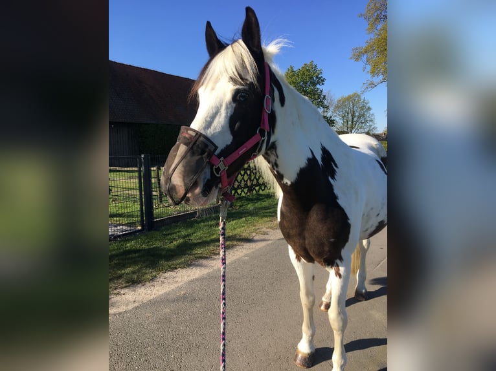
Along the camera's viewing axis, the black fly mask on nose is one hundred seven centimetres out.
